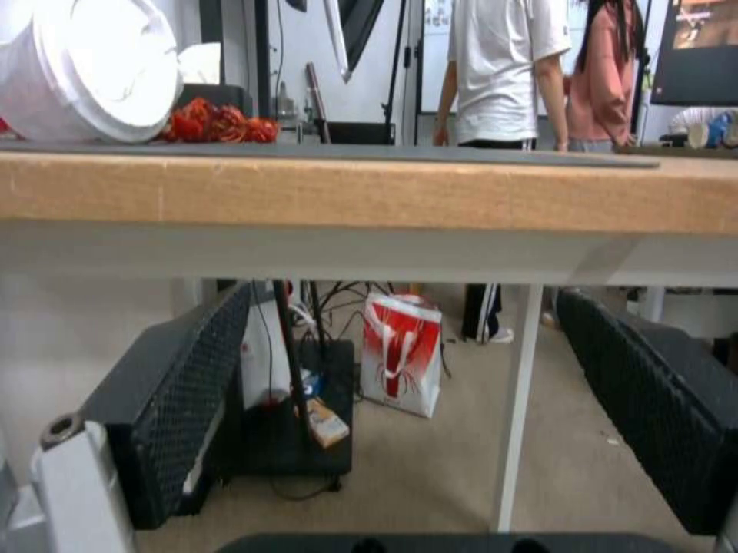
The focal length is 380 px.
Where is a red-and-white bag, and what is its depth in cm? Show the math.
Pixel: (400, 355)
Edge pixels: (362, 353), (440, 357)
Size in pixels = √((440 - 362)² + (357 - 353)²) = 78 px
Real size ≈ 29.2 cm
Depth = focal length · real size / size in pixels = 380 · 29.2 / 78 = 142.3 cm
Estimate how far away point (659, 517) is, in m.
1.03
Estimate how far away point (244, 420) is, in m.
1.12
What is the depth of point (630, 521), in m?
1.02
